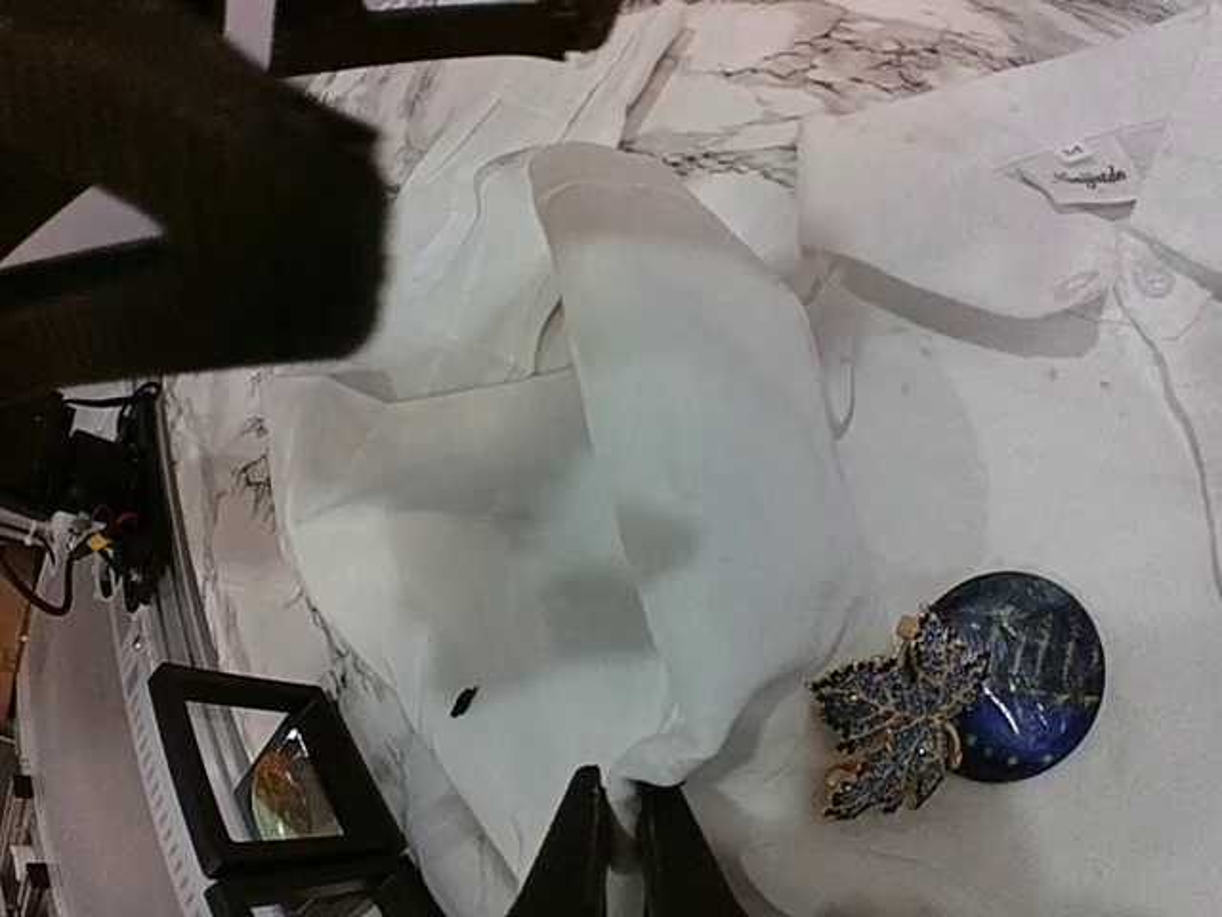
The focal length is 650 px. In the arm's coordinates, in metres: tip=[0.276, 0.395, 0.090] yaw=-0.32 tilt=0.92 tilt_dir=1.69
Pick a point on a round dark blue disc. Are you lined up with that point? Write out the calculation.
Round dark blue disc: at (1022, 673)
Spot straight below the gripper: (726, 761)
Offset right in the image ≈ 0.065 m
Offset up in the image ≈ 0.012 m
Image right, in the arm's axes = (cos(yaw), sin(yaw)) = (cos(-0.32), sin(-0.32)) = (0.949, -0.315)
Image up, in the arm's axes = (-sin(yaw), cos(yaw)) = (0.315, 0.949)
Move = offset right × image right + offset up × image up = 0.065 × (0.949, -0.315) + 0.012 × (0.315, 0.949) = (0.065, -0.009) m
Target = tip + move = (0.276, 0.395) + (0.065, -0.009) = (0.341, 0.386) m
Length of the move = √(0.065² + (-0.009)²) = 0.066 m
Lined up (within 0.02 m)? 0.066 ≥ 0.02, so no
